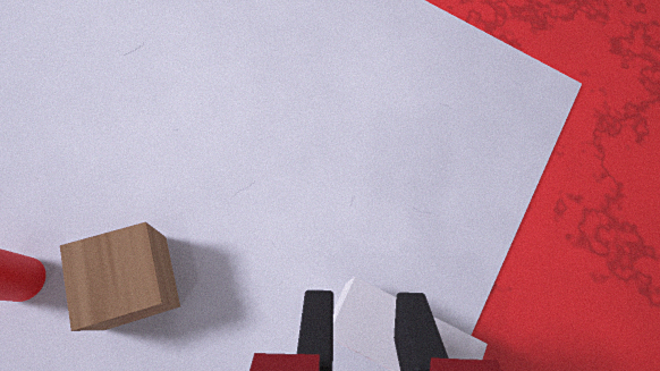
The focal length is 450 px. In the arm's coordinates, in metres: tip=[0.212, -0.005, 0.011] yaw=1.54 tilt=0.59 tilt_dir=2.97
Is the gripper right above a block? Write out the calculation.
Block: at (375, 327)
Going straight down, the gripper lands at: (346, 318)
Error right in the image ~ 0.012 m
Error up in the image ~ -0.003 m
Image right, in the arm's axes = (cos(yaw), sin(yaw)) = (cos(1.54), sin(1.54)) = (0.031, 1.000)
Image up, in the arm's axes = (-sin(yaw), cos(yaw)) = (-1.000, 0.031)
Move = error right * image right + error up * image up = 0.012 * (0.031, 1.000) + (-0.003) * (-1.000, 0.031) = (0.003, 0.012) m
Goal = tip + move = (0.212, -0.005) + (0.003, 0.012) = (0.215, 0.007) m
Distance to move = sqrt(0.003**2 + 0.012**2) = 0.012 m
Lined up (within 0.02 m)? 0.012 < 0.02, so yes
